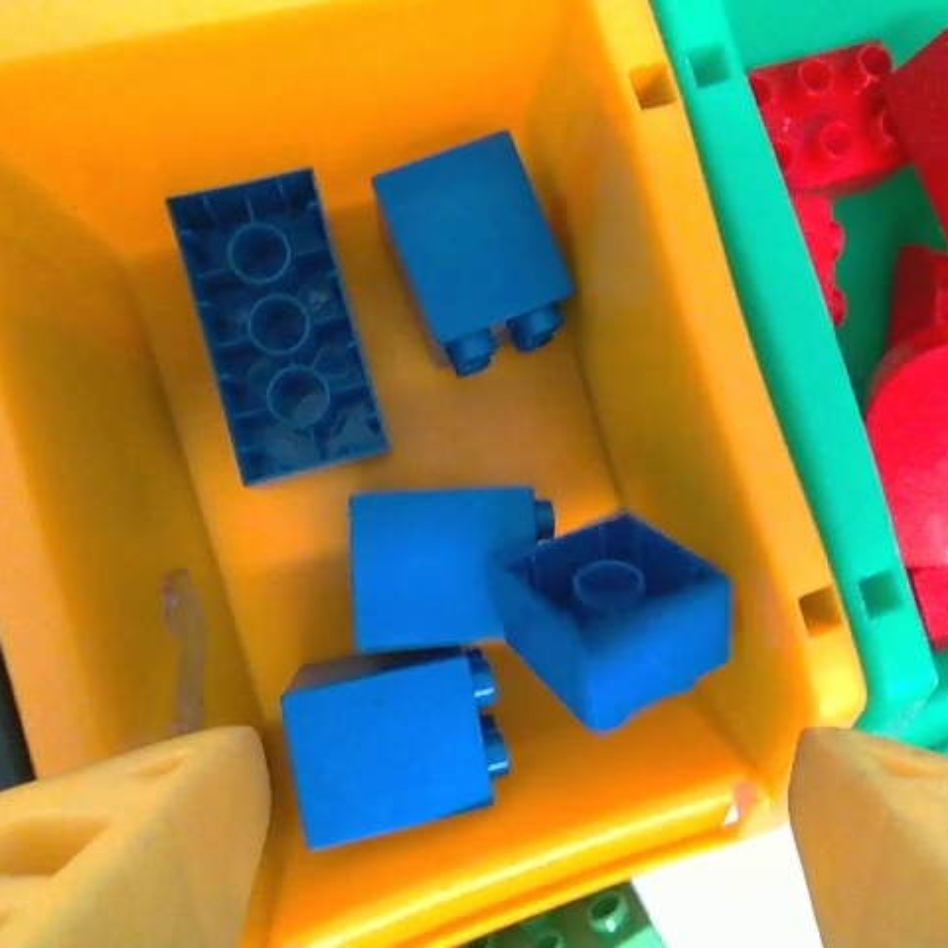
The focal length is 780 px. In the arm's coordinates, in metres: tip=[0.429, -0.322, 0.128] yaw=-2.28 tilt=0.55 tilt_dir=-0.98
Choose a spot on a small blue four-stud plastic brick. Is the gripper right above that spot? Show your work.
Small blue four-stud plastic brick: pixel (471, 236)
Going straight down, the gripper lands at: (476, 671)
Error right in the image ≈ -0.001 m
Error up in the image ≈ 0.090 m
Image right, in the arm's axes = (cos(yaw), sin(yaw)) = (cos(-2.28), sin(-2.28)) = (-0.651, -0.759)
Image up, in the arm's axes = (-sin(yaw), cos(yaw)) = (0.759, -0.651)
Move = error right × image right + error up × image up = -0.001 × (-0.651, -0.759) + 0.090 × (0.759, -0.651) = (0.069, -0.058) m
New position = tip + move = (0.429, -0.322) + (0.069, -0.058) = (0.498, -0.380) m
Distance to move = √(0.069² + (-0.058)²) = 0.090 m
Lined up (within 0.02 m)? 0.090 ≥ 0.02, so no
